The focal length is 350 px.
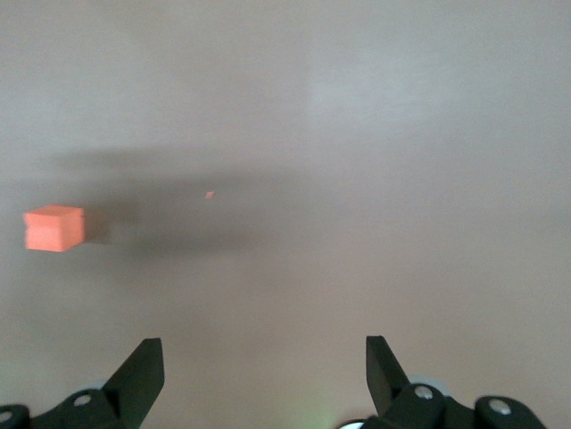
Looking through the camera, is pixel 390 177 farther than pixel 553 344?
No

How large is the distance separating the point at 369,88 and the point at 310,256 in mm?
299

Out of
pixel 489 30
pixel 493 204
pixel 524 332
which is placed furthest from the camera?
pixel 524 332

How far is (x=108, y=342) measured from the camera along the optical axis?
2.283ft

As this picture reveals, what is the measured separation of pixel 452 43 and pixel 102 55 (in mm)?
551

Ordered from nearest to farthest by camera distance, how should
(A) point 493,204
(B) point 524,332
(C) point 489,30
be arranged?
(C) point 489,30
(A) point 493,204
(B) point 524,332

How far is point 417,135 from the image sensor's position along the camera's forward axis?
1.827 feet

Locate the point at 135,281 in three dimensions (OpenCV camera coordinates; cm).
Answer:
(-29.1, 12.6, 65.5)

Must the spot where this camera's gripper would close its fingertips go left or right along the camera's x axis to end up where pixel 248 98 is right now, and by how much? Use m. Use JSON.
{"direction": "left", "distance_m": 0.053}

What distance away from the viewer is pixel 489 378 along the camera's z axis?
2.188 ft

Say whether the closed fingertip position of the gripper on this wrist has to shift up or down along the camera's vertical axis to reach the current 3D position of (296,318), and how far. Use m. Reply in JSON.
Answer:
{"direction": "down", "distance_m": 0.136}

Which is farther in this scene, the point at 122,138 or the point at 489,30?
the point at 122,138

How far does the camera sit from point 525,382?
2.179ft

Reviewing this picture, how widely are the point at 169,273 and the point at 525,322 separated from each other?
26.28 inches

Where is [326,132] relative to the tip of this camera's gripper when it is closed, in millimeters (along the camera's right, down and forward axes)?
(73, -195, 400)

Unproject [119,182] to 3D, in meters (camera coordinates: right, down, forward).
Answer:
(-0.297, -0.058, 0.605)

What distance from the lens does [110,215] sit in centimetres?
62.2

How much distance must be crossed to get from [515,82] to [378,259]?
1.155 feet

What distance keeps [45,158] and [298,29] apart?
0.483m

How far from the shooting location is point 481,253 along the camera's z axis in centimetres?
60.2

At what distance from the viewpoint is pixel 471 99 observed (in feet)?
1.766

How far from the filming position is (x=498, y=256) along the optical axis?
1.975 ft

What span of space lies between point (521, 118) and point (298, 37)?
0.373 meters

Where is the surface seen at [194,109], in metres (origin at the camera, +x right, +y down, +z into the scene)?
(-0.153, -0.175, 0.566)

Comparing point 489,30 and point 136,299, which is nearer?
point 489,30

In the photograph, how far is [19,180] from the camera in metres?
0.611

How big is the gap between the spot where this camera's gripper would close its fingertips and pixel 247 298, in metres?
0.501
